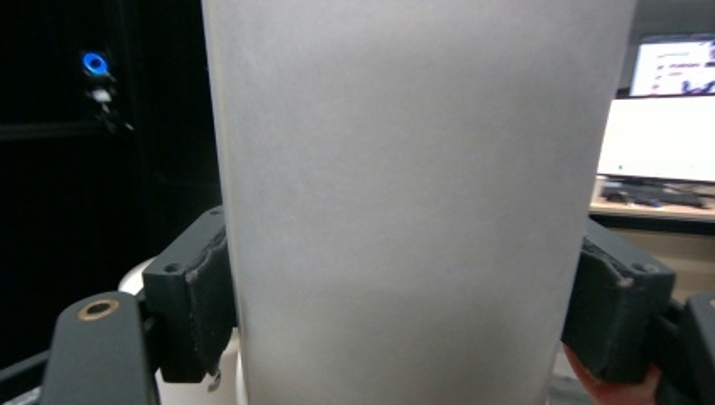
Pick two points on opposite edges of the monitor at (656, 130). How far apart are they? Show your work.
Actual span ~ 33.5 cm
Endpoints: (656, 98), (656, 178)
Span in the image = 178 - 98 = 80 px
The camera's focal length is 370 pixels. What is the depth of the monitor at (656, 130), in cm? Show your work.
Distance = focal length * actual span / span in the image = 370 * 33.5 / 80 = 154.9 cm
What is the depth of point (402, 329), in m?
0.057
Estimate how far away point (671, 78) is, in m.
3.747
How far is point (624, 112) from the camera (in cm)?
158.7
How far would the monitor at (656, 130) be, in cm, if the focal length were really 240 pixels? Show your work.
Distance = focal length * actual span / span in the image = 240 * 33.5 / 80 = 100.5 cm
